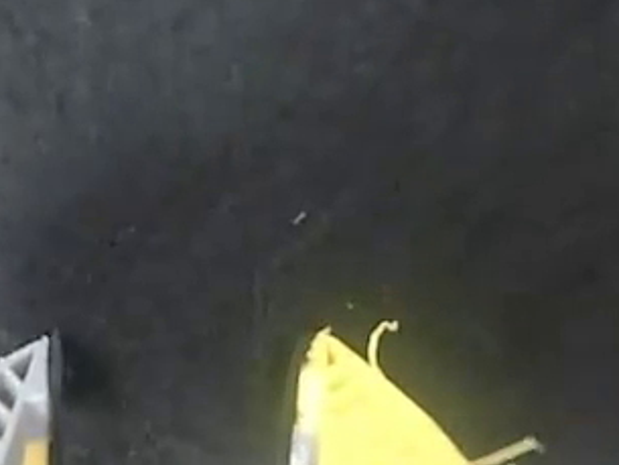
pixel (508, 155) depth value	12 cm
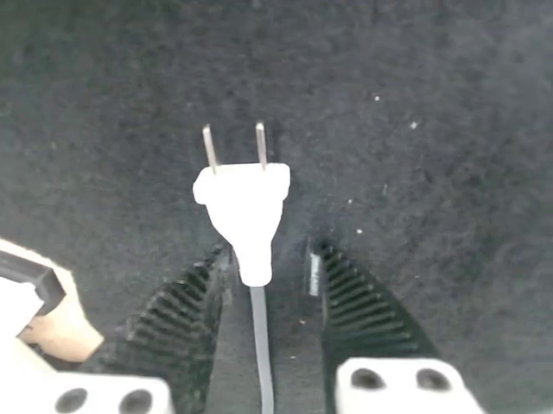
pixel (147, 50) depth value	9 cm
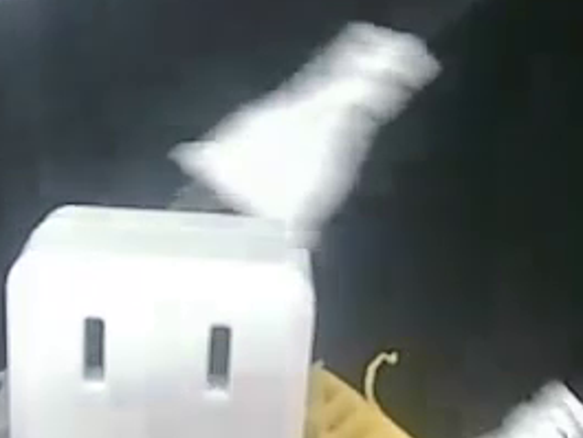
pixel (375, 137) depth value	17 cm
